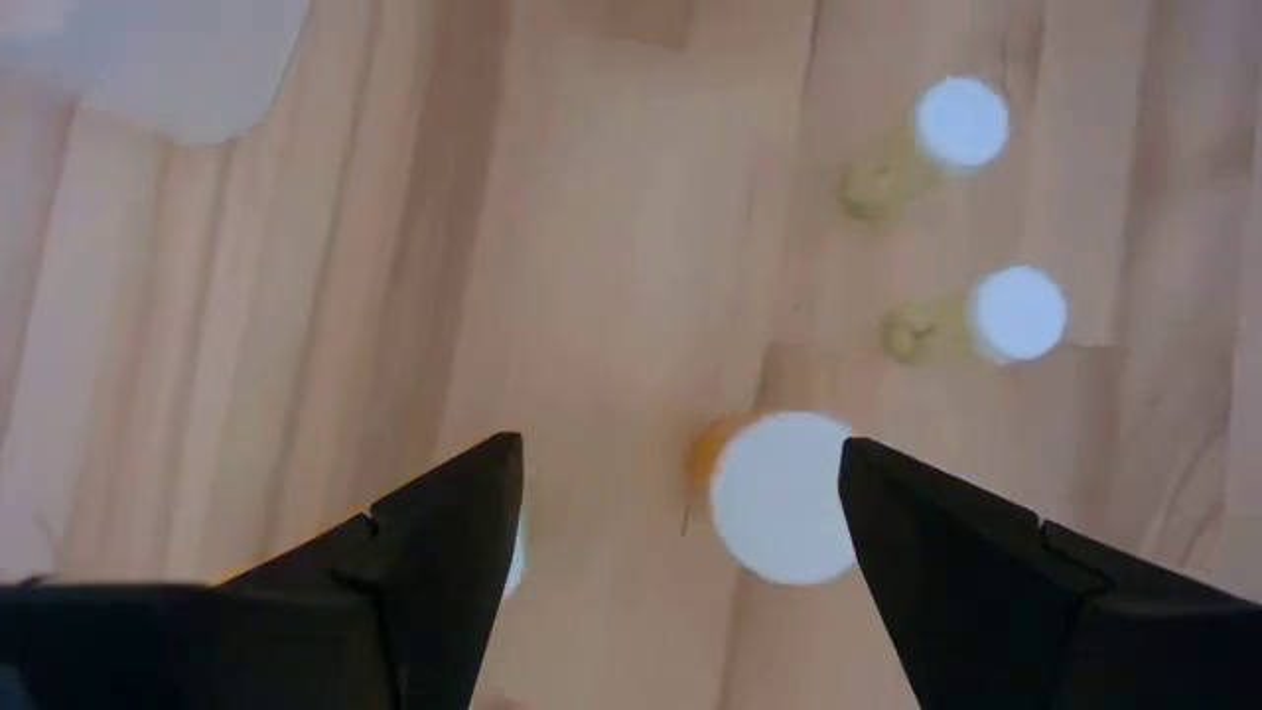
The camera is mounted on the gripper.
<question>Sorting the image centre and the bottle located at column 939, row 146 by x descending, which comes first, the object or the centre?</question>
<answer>The object.</answer>
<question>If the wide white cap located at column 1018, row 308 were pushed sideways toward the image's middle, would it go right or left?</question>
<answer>Left.</answer>
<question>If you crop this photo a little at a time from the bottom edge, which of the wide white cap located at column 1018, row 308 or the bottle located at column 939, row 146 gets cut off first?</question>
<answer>The wide white cap.</answer>
